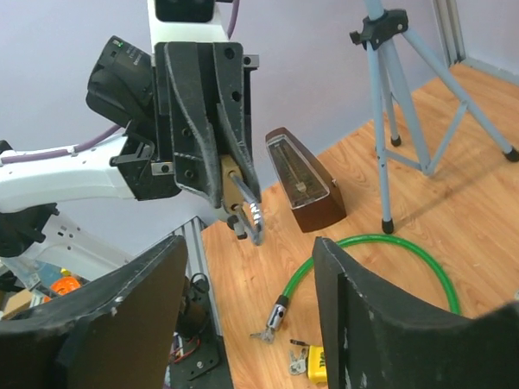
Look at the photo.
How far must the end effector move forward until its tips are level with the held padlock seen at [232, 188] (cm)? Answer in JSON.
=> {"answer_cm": 6.2}
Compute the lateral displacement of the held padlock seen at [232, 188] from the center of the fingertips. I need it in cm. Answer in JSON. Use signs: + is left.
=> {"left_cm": 1.1}
